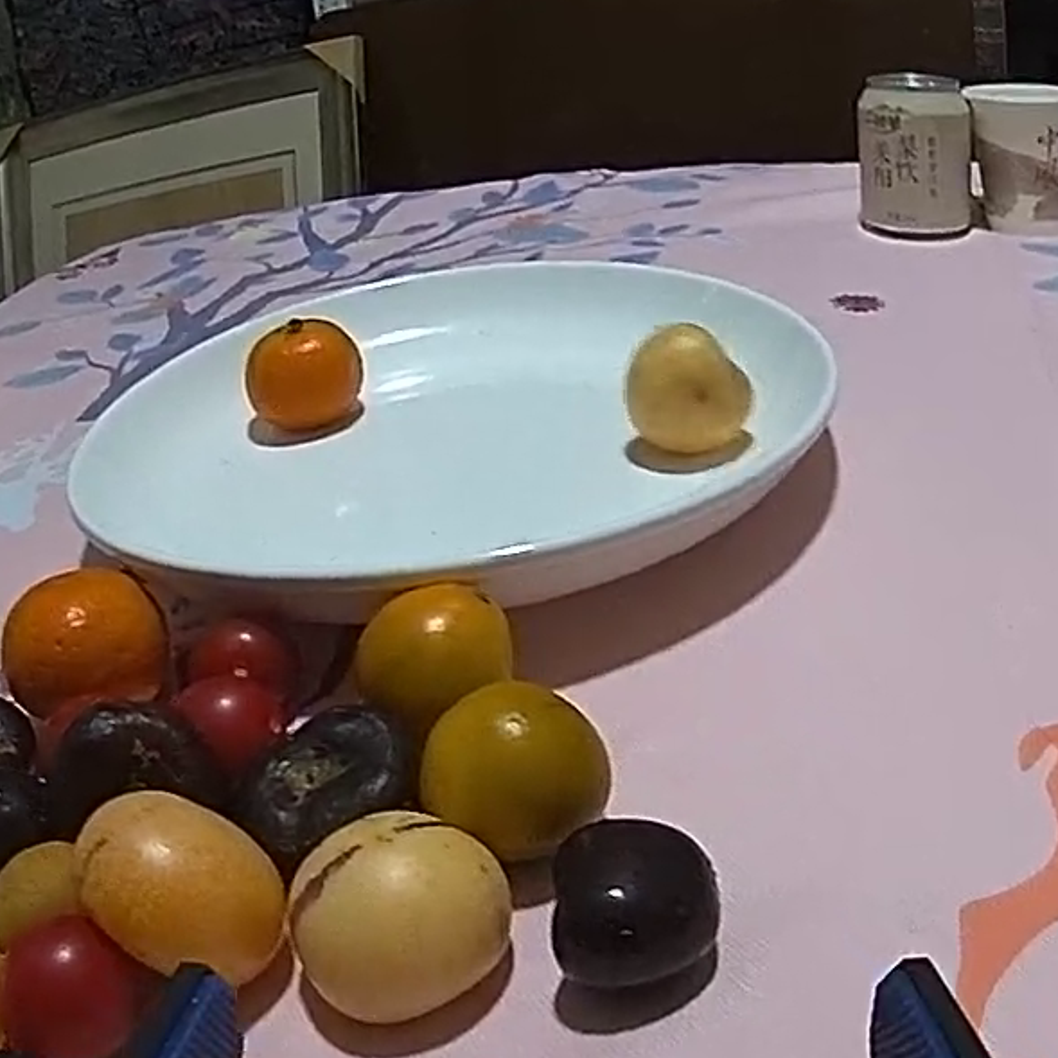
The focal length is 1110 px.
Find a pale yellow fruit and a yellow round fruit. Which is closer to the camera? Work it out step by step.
Pale yellow fruit: pixel (397, 916), depth ~ 18.8 cm
Yellow round fruit: pixel (439, 642), depth ~ 24.5 cm
Compare the depths: 18.8 < 24.5
Closer: pale yellow fruit
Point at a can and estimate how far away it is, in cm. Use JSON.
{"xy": [916, 123], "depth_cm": 52.3}
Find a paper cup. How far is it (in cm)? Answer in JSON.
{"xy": [1026, 130], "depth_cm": 51.6}
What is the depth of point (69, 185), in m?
1.472
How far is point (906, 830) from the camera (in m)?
0.223
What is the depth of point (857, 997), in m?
0.192
